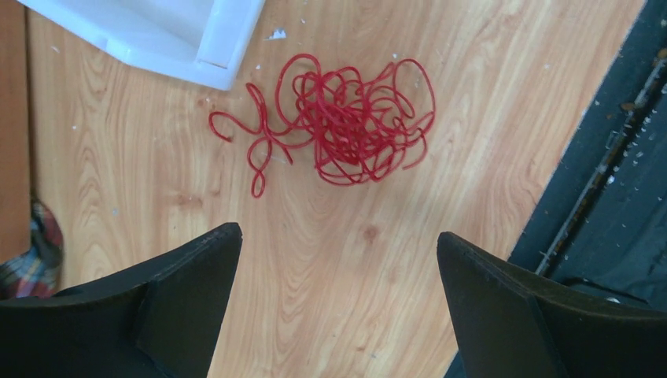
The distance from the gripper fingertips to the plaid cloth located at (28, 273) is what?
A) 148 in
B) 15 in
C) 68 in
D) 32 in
B
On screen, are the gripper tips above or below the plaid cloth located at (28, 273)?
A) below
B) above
B
